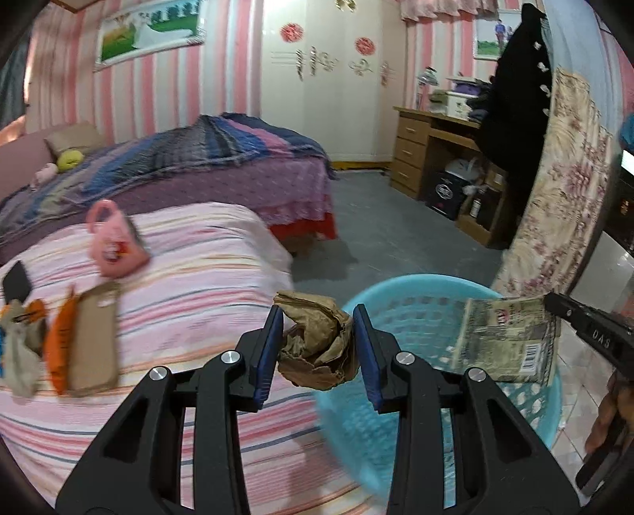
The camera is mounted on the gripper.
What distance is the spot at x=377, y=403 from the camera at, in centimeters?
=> 6 cm or so.
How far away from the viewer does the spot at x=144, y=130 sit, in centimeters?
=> Estimated at 191 cm.
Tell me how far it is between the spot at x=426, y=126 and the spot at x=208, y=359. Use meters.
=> I'd say 1.93 m.
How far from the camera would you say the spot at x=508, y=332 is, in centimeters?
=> That's 18 cm.
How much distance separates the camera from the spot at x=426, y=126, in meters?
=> 1.53 m or so.
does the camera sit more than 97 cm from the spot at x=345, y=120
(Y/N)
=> Y.
